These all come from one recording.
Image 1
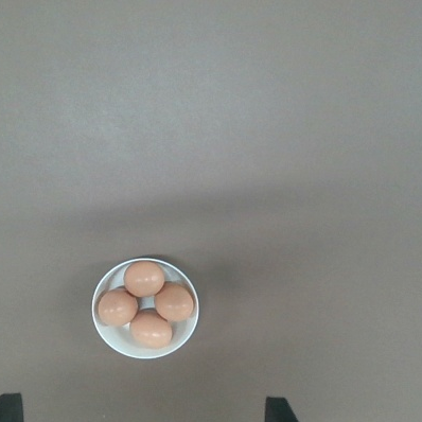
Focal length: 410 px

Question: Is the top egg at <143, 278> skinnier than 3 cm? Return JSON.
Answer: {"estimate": false}

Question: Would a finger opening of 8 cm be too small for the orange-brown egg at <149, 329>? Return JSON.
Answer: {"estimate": false}

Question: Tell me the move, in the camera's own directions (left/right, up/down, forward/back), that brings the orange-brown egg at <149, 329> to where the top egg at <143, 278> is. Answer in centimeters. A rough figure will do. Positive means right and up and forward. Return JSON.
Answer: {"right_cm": -1, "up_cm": 6, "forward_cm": 0}

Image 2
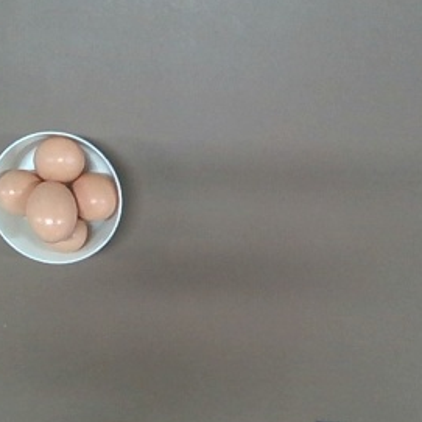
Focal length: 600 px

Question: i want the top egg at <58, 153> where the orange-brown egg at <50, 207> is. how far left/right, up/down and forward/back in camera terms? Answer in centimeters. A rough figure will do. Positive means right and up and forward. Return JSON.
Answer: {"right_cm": -1, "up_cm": -5, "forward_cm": -1}

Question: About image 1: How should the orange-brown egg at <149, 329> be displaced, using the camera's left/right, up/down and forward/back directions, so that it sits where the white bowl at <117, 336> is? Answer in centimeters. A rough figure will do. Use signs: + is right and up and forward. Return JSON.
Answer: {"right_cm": -4, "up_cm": -1, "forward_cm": 2}

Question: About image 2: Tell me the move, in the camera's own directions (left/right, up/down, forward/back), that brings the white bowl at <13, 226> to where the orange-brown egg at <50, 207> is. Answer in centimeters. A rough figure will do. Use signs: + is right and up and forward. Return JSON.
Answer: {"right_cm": 4, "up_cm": 2, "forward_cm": -4}

